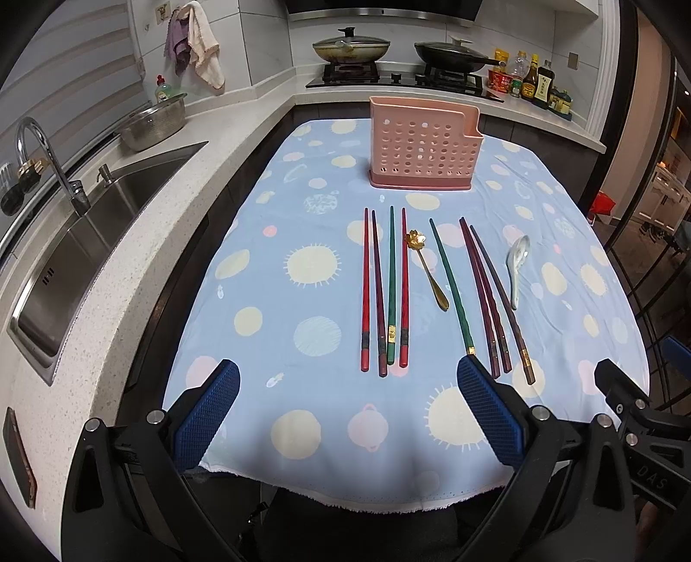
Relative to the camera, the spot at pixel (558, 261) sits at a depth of 31.3 centimeters.
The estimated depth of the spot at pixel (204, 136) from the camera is 52.8 centimeters.
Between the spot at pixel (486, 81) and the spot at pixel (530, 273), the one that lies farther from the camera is the spot at pixel (486, 81).
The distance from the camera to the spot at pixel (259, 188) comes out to 43.7 centimeters.
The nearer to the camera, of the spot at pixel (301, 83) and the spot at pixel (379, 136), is the spot at pixel (379, 136).
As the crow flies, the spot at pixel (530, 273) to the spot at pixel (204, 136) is 74.0 centimeters.
